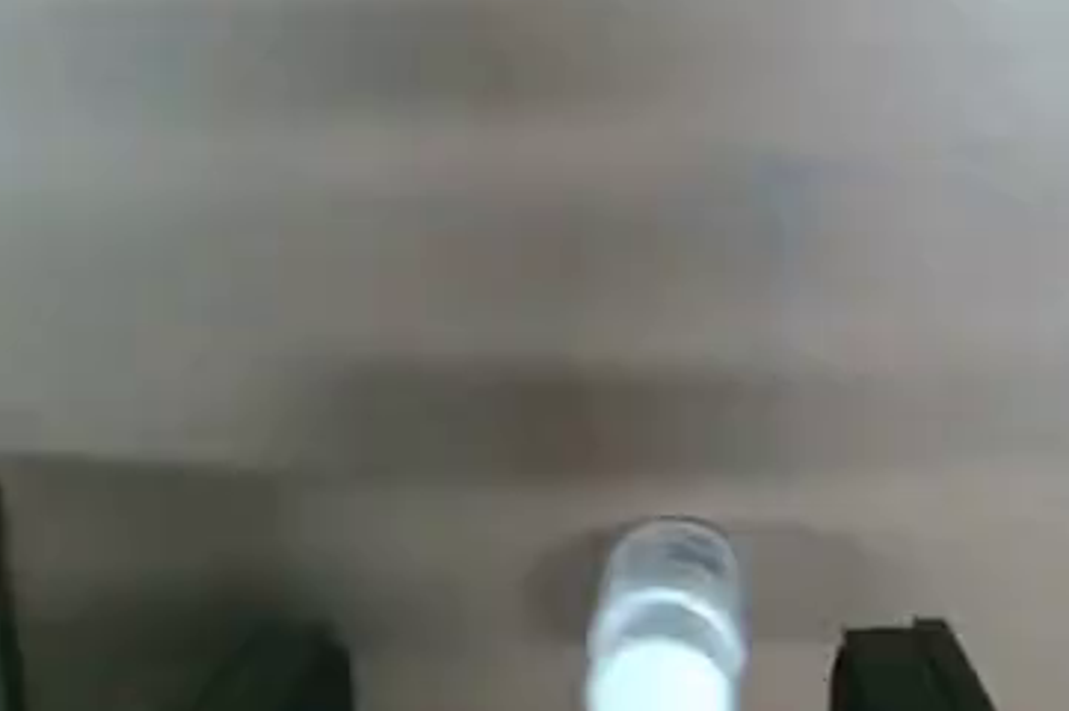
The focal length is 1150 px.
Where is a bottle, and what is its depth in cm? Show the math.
Pixel: (664, 647)
Edges: (587, 642), (747, 642)
Apparent span = 747 - 587 = 160 px
Real span ~ 3.4 cm
Distance from the camera = focal length * real span / apparent span = 1150 * 3.4 / 160 = 24.4 cm
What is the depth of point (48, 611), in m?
0.30
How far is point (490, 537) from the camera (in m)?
0.29
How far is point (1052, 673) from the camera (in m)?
0.29
